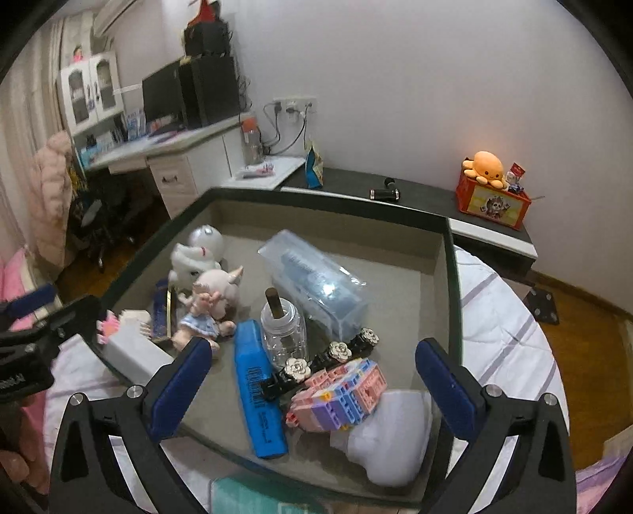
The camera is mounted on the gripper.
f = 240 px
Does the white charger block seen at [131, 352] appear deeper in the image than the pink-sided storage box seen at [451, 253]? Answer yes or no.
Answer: No.
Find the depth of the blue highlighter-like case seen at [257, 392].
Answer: Around 14.5 centimeters.
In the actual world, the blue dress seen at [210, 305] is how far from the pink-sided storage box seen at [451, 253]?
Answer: Around 19.8 centimeters.
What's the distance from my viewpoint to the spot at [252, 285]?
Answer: Around 23.5 centimeters.
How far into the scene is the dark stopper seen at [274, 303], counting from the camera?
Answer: Around 13.6 centimeters.
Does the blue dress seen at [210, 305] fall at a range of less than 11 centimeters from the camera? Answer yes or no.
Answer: No.
